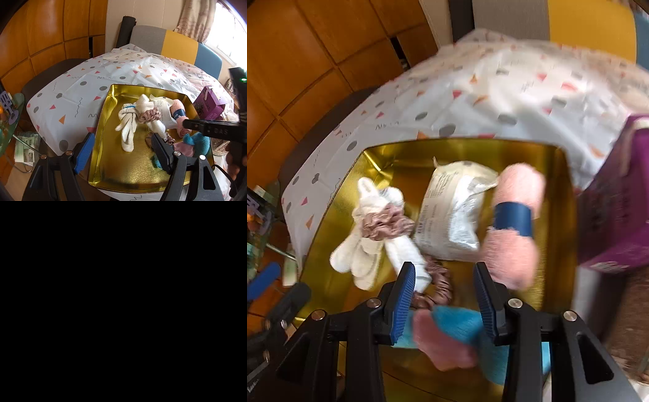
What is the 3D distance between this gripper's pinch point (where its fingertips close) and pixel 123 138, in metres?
0.052

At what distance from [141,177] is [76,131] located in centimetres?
18.8

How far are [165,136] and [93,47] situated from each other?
1.295 metres

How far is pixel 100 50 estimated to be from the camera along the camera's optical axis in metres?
1.185

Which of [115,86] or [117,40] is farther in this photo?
[117,40]

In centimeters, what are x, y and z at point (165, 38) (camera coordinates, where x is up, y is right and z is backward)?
(72.3, 44.3, -71.0)

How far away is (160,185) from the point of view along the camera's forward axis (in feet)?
0.452

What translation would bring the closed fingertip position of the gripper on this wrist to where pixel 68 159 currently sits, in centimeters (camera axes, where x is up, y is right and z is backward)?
(-0.9, -4.6, 6.7)

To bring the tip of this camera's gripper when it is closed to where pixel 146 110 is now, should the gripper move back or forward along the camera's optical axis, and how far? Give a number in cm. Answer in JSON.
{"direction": "forward", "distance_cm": 6.3}

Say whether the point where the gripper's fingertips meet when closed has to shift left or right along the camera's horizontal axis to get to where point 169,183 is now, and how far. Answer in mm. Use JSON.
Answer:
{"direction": "right", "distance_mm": 31}

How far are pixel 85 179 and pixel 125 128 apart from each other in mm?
144

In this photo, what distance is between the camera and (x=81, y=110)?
270 millimetres

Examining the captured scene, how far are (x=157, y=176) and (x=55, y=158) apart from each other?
0.629 feet

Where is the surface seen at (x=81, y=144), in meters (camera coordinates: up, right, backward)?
(-0.037, -0.042, -0.086)

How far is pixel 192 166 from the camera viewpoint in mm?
55

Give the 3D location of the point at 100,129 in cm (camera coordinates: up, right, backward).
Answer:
(-4.7, -4.8, -20.4)

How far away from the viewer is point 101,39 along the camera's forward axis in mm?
1105

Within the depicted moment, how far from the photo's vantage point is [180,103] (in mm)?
261

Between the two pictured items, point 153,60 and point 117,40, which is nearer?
point 153,60

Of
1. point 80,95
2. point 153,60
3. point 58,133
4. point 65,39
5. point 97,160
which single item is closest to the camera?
point 97,160

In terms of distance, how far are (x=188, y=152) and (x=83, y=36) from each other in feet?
4.215

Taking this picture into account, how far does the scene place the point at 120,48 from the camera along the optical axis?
0.932m

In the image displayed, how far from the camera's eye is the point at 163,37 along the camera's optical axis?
28.06 inches

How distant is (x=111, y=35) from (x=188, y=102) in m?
1.424

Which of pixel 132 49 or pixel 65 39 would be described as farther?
pixel 132 49

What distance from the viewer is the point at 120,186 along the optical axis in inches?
5.48

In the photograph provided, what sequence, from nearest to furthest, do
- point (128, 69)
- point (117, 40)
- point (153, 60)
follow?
point (128, 69), point (153, 60), point (117, 40)
